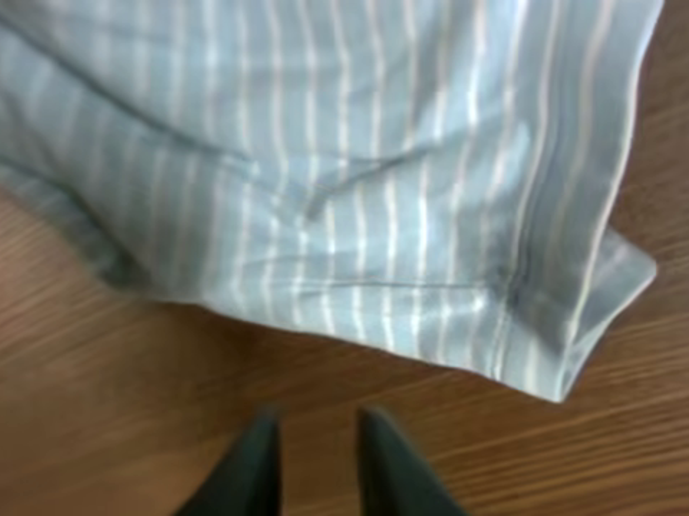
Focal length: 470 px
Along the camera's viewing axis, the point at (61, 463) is 23 centimeters out.
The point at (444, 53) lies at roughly 13 centimeters from the camera.
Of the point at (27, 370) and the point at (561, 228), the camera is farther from the point at (27, 370).
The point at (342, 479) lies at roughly 20 centimeters from the camera.
